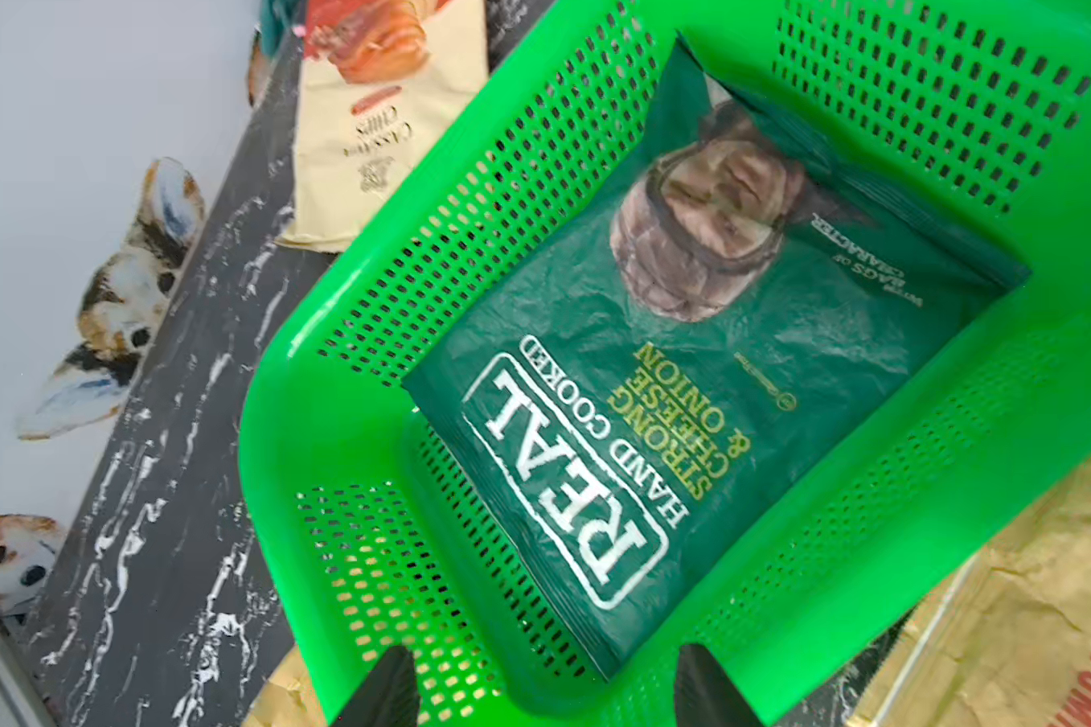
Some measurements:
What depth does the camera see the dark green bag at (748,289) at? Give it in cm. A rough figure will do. 27 cm or so.
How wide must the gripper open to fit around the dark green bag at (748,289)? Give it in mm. Close to 176 mm.
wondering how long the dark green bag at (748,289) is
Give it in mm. Looks like 252 mm.
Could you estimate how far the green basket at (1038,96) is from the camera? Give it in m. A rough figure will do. About 0.20 m.
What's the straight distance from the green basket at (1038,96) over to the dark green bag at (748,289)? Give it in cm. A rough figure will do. approx 12 cm
